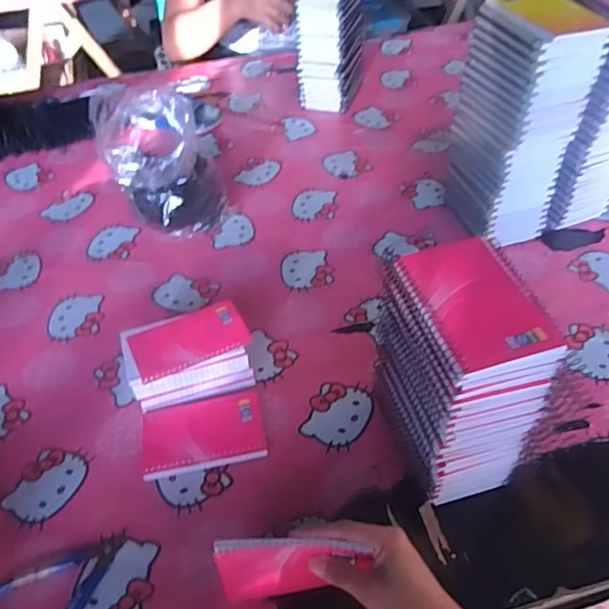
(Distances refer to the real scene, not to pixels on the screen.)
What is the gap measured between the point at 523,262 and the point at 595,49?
0.26 metres

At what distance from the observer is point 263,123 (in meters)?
1.11

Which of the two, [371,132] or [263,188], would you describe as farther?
[371,132]

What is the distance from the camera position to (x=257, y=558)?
0.43 meters

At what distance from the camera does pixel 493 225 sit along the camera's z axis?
2.500 ft

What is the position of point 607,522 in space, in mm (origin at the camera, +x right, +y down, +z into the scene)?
(296, 214, 508)

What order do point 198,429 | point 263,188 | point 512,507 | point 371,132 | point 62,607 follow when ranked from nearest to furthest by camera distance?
point 62,607, point 512,507, point 198,429, point 263,188, point 371,132

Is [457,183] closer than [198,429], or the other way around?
[198,429]

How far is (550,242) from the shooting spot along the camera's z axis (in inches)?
31.56

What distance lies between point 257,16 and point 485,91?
61.6 cm

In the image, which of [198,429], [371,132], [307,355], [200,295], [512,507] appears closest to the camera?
[512,507]

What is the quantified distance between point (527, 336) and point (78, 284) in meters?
0.64

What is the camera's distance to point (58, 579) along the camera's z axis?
1.603 ft

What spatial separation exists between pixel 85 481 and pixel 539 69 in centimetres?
65.8

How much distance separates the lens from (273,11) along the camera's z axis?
1.13 meters

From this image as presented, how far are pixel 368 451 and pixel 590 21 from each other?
1.687ft

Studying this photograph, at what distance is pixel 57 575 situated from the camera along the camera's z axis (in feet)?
1.61

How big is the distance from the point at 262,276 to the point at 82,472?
0.35 metres

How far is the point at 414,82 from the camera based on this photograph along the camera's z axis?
3.915 ft

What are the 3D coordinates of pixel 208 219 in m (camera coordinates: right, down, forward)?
(-0.146, -0.125, 0.858)

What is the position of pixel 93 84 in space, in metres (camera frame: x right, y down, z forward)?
(-0.463, -0.476, 1.268)

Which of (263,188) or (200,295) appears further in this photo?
(263,188)

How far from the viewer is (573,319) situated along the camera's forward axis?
27.28 inches
